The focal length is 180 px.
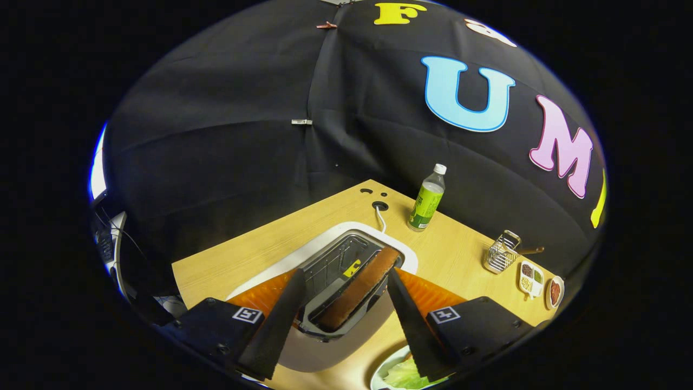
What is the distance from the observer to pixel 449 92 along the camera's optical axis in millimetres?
409

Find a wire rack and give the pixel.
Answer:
(502, 251)

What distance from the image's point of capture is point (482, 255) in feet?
1.30

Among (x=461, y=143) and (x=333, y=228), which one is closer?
(x=333, y=228)

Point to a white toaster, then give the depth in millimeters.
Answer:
(328, 236), 207 millimeters

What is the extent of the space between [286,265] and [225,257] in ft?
0.92

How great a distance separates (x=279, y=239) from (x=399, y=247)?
1.016ft

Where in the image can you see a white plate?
(379,372)

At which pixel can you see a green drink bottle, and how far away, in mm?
(427,198), 423 mm

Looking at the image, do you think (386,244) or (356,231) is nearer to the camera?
(386,244)

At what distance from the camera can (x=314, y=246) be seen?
19.0 centimetres

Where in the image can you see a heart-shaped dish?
[555,292]

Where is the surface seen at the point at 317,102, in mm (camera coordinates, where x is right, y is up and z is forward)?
(-148, 497, 645)

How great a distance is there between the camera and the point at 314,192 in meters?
0.89

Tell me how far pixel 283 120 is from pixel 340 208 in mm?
465

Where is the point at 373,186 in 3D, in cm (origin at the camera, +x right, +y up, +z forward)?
(8.7, 7.5, 71.1)

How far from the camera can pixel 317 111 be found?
673 mm

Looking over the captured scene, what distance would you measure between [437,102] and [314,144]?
1.853 feet

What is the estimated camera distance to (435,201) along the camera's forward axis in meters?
0.42

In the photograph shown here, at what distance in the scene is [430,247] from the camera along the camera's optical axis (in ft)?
1.39

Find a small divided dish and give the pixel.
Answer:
[530, 279]

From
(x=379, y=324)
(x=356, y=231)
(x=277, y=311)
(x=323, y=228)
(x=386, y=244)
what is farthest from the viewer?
(x=323, y=228)

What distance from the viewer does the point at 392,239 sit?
0.689 ft
